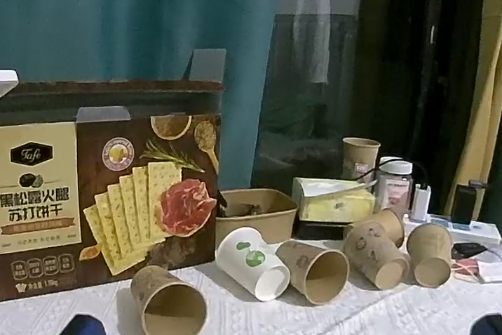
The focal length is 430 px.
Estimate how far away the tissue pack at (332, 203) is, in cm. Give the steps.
Physical span ≈ 7.6 cm
Edges: (331, 224), (334, 179)
Span in the image = √((334 - 331)² + (224 - 179)²) = 45 px
Depth = focal length × physical span / span in the image = 430 × 7.6 / 45 = 72.6 cm
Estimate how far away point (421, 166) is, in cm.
132.5
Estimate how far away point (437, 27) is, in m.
1.212
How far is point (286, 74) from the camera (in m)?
1.394
